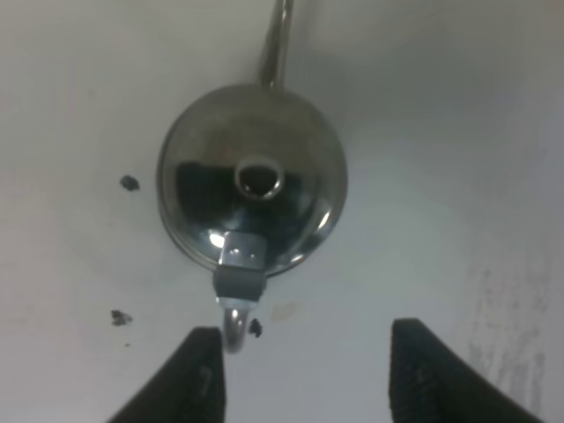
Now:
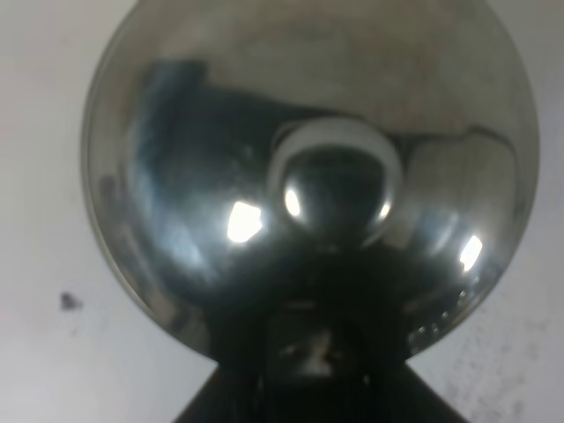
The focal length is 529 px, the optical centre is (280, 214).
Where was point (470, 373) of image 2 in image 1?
[488, 333]
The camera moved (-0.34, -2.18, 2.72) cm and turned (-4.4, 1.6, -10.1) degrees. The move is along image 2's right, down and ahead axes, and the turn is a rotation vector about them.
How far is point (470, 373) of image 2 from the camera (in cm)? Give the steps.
Match in image 1: (488, 333)
Lens distortion: small
Corrected for the turn = (488, 333) rotated by (4.4, -1.6, 10.1) degrees = (448, 322)
Disparity in y = 322 - 373 = -51 px
Pixels from centre = 322 - 214 = 108 px
Depth = (focal length · move down - pixels from centre · move ahead) / disparity = (529 · (-2.18) - 108 · 2.72) / (-51) = (-1153.22 - 293.76) / (-51) = -1446.98 / (-51) = 28.4 cm
